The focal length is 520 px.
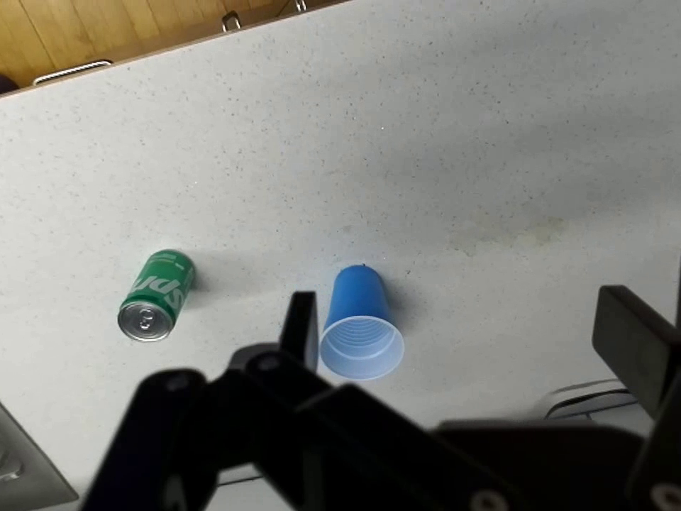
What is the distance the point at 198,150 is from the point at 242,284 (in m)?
0.172

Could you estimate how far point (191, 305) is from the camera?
2.135 feet

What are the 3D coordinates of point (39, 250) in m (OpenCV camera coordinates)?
(-0.345, -0.006, 0.610)

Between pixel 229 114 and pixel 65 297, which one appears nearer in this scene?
pixel 229 114

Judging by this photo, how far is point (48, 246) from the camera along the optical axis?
607 millimetres

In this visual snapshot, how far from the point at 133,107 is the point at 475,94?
338mm

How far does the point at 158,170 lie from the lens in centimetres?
55.7

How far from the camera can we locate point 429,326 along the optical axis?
66.7cm

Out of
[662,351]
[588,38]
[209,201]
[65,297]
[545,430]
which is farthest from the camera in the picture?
[65,297]

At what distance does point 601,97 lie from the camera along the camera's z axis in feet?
1.676

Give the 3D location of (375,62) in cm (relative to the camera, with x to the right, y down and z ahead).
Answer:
(3.4, -18.4, 49.5)

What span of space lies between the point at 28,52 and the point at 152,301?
3.532 ft

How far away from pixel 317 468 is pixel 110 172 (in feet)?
1.752

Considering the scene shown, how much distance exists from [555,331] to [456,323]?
13.2cm

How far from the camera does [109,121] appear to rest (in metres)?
0.529

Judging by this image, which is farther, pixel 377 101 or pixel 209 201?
pixel 209 201

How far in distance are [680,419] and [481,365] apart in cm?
64.3

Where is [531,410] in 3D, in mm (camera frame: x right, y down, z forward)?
(279, 226, 750)

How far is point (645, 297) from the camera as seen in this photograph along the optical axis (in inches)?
25.16

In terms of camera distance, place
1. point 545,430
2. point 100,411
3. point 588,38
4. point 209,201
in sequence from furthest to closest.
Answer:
1. point 100,411
2. point 209,201
3. point 588,38
4. point 545,430

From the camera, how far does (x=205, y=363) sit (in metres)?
0.701

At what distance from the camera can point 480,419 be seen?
0.751m

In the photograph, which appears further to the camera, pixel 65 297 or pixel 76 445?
pixel 76 445
